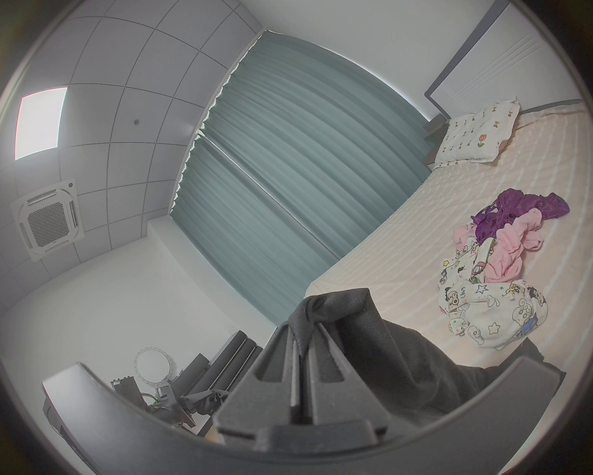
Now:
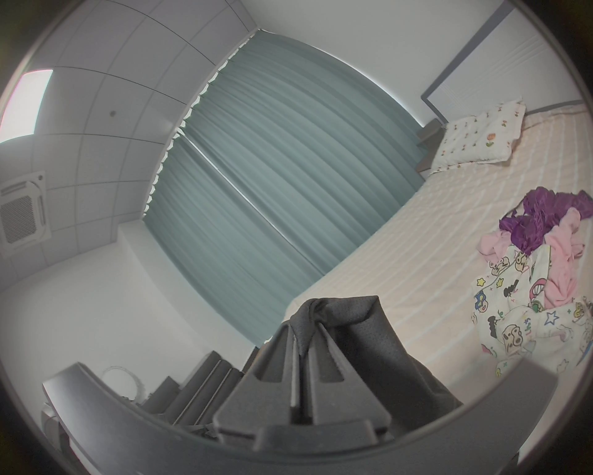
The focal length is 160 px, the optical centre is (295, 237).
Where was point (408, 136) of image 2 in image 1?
[415, 131]
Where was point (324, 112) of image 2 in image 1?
[335, 110]
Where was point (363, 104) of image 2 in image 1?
[371, 101]
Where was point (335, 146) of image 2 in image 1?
[346, 142]
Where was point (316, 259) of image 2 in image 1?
[333, 246]
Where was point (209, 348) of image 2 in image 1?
[236, 328]
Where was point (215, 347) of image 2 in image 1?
[241, 327]
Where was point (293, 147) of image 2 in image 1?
[308, 145]
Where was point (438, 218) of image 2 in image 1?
[431, 211]
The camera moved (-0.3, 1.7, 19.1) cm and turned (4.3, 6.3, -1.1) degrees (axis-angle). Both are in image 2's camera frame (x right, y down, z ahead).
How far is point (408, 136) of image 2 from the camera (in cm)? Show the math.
Same point in image 1: (415, 131)
Lens distortion: too large to triangulate
Estimated depth ~ 114.4 cm
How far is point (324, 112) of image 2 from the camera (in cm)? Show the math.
Same point in image 1: (335, 110)
Lens distortion: too large to triangulate
Estimated depth ~ 123.4 cm
